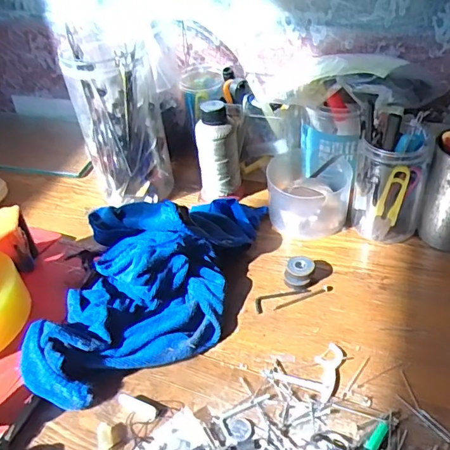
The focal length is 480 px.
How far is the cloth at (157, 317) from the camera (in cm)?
48.0
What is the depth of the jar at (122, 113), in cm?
61.4
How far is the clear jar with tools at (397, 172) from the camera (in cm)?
50.4
